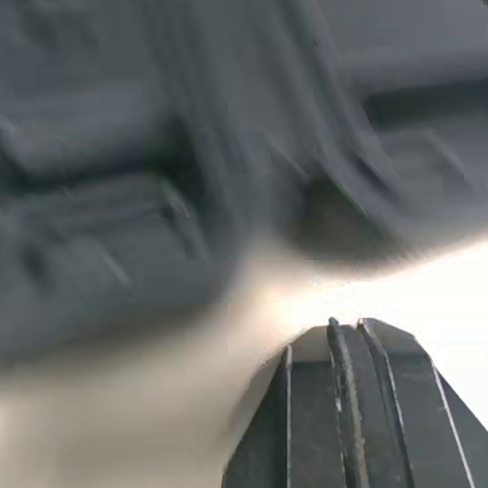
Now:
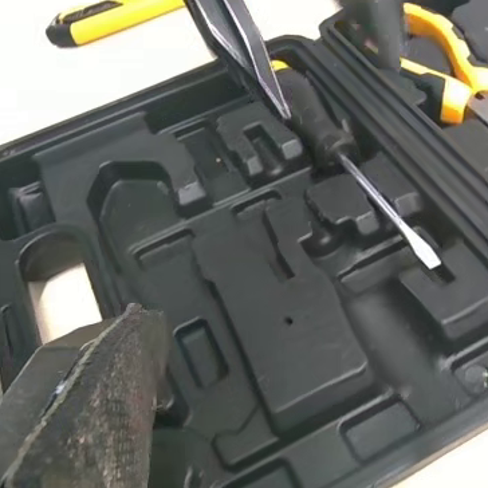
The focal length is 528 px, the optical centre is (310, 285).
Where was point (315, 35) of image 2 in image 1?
out of view
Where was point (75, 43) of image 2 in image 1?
out of view
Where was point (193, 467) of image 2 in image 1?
out of view
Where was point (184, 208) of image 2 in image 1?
out of view
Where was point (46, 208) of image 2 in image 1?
out of view
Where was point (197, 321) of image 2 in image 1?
out of view
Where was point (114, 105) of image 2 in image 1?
out of view
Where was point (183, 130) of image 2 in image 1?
out of view
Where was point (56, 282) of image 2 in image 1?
out of view
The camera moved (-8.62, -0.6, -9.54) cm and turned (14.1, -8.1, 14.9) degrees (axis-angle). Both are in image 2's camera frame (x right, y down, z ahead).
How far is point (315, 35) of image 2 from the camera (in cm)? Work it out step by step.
Same point in image 1: out of view, so can't triangulate
Depth ≈ 32.5 cm
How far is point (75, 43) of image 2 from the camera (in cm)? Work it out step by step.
Same point in image 1: out of view, so can't triangulate
Depth ≈ 34.0 cm
